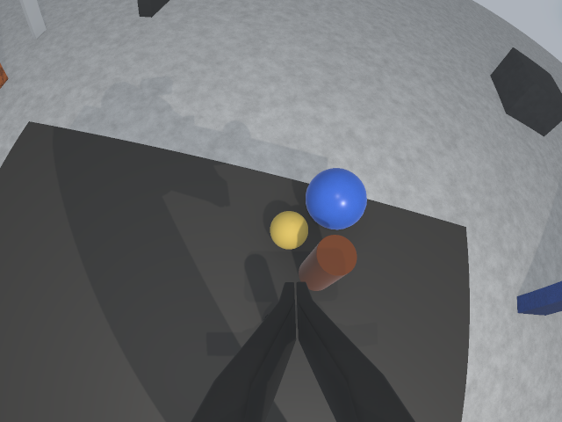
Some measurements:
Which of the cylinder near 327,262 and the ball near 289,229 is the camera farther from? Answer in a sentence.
As for the cylinder near 327,262 and the ball near 289,229, the farther away is the ball.

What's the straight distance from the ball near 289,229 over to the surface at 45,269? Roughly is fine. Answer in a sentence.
The real-world distance between the ball near 289,229 and the surface at 45,269 is approximately 11 inches.

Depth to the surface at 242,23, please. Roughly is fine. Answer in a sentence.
In camera coordinates, the surface at 242,23 has a depth of 62 inches.

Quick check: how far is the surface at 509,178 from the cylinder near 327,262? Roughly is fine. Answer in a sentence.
As the crow flies, the surface at 509,178 to the cylinder near 327,262 is 69 inches.

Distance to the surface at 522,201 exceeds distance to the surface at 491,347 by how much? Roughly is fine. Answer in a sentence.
The camera's distance to the surface at 522,201 is greater than its distance to the surface at 491,347 by 15 inches.

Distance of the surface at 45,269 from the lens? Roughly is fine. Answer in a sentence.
The camera sees the surface at 45,269 at a depth of 11 inches.

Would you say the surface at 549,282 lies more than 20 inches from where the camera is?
Yes.

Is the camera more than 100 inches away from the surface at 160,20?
No.

